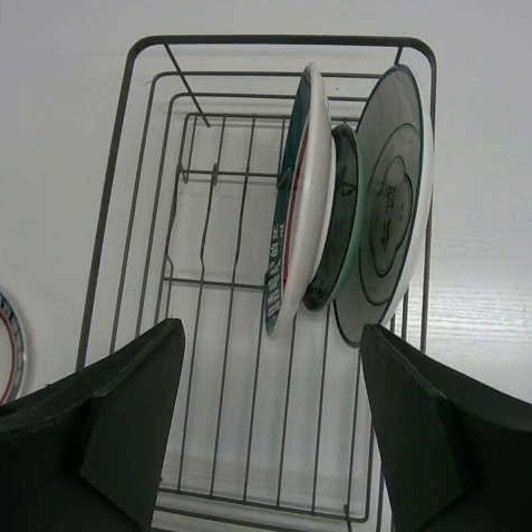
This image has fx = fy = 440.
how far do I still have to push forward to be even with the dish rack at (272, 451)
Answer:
That'd be 0.055 metres.
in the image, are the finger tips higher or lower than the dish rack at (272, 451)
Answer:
In the image, the finger tips appear higher than the dish rack at (272, 451).
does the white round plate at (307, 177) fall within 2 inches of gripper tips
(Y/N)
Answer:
N
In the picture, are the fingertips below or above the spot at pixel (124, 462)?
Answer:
In the picture, the fingertips are above the spot at pixel (124, 462).
